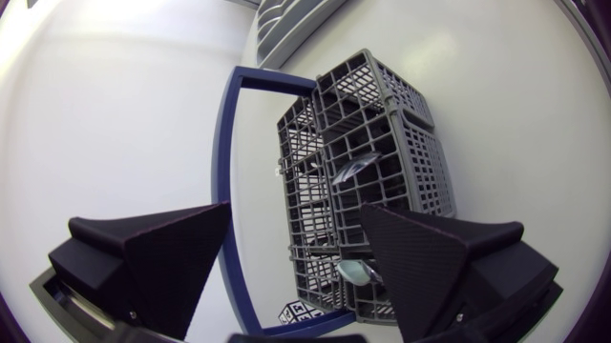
[request] Let me know the depth of the surface at (x=227, y=91). [centimeters] Return JSON.
[reply] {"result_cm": 14.6}
[request] The spoon bowl at (x=355, y=272) — depth, in centimeters? Return JSON.
[reply] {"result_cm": 13.0}
[request] Between the spoon bowl at (x=355, y=272) and the bare counter at (x=114, y=124), how far is it, in centimeters? Return JSON.
[reply] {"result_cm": 78.1}
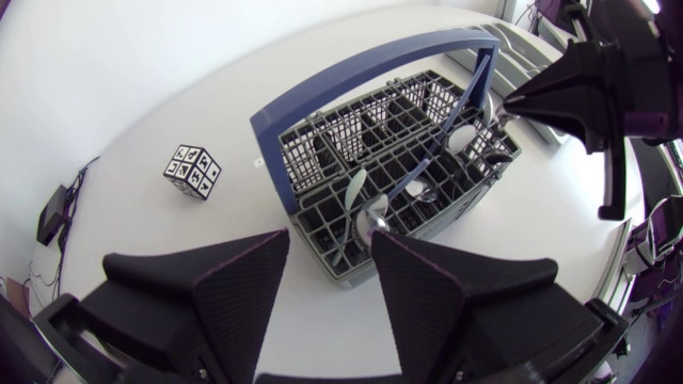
[request] Let me know the depth of the surface at (x=445, y=21). [centimeters] Return JSON.
[reply] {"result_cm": 57.8}
[request] The utensils at (x=368, y=218) — depth, in centimeters? Return JSON.
[reply] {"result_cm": 15.6}
[request] Between the basket at (x=321, y=140) and the utensils at (x=368, y=218), how far is it, in centimeters? Return JSON.
[reply] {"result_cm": 9.6}
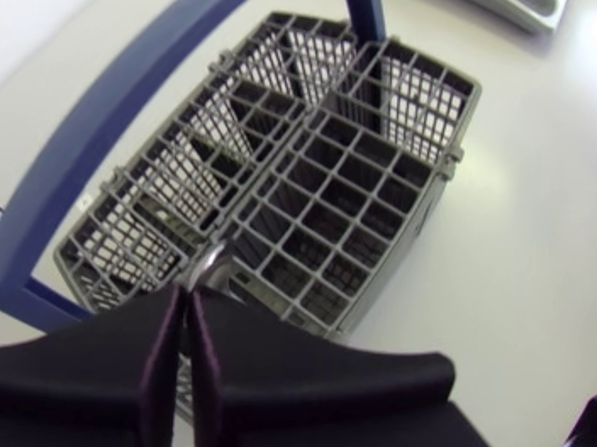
[request] Let me know the depth of the surface at (x=428, y=22). [centimeters] Return JSON.
[reply] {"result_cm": 36.7}
[request] The surface at (x=70, y=127) — depth, in centimeters? Return JSON.
[reply] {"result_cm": 8.5}
[request] Between the surface at (x=474, y=166) and the surface at (x=70, y=127), how far is it, in centimeters? Return JSON.
[reply] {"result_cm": 29.7}
